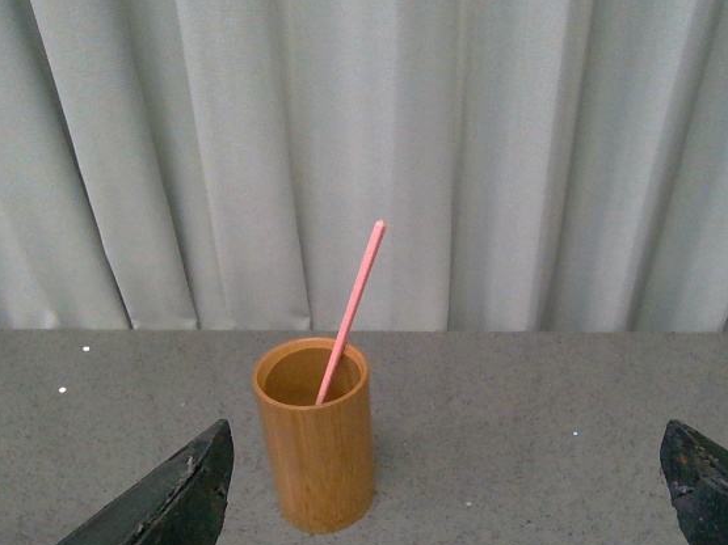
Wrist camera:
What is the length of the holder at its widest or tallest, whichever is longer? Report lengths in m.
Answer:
0.148 m
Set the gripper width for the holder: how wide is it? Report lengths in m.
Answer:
0.075 m
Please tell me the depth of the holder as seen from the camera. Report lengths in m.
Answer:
0.346 m
